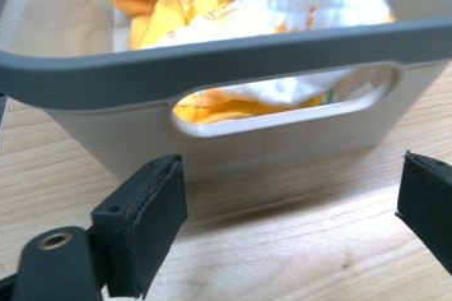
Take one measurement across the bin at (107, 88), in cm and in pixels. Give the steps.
Actual size ≈ 15.4 cm
Edge pixels: (1, 89), (424, 89)
Apparent size = 424 − 1 = 423 px
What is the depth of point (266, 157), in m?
0.142
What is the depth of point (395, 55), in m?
0.093
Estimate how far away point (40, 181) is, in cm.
14.7
